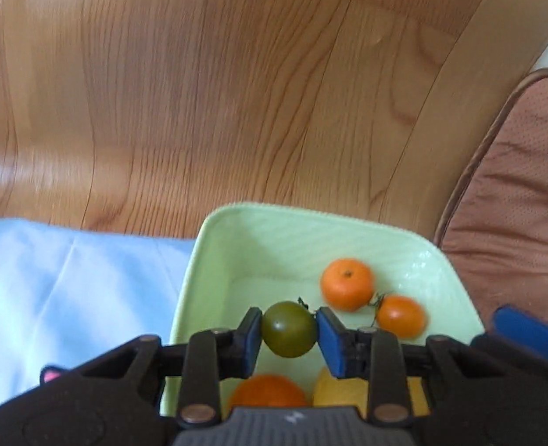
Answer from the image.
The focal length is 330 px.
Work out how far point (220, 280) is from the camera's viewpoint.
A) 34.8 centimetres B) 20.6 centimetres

B

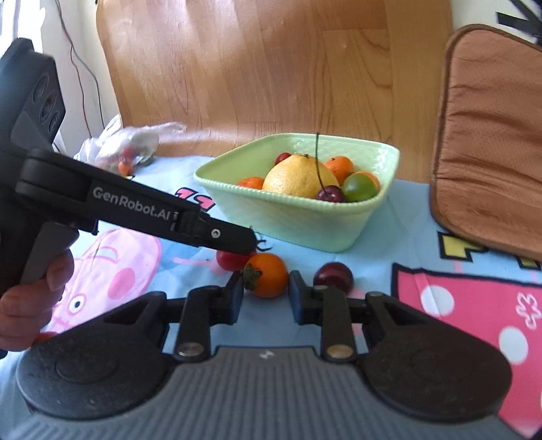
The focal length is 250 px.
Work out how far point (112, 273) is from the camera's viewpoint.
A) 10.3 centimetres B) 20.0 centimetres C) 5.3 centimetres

B

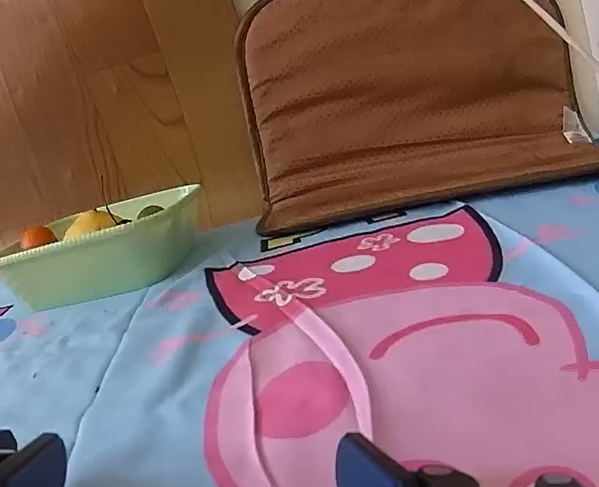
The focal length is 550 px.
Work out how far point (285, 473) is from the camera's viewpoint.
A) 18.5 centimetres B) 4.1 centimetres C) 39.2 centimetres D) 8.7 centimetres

A

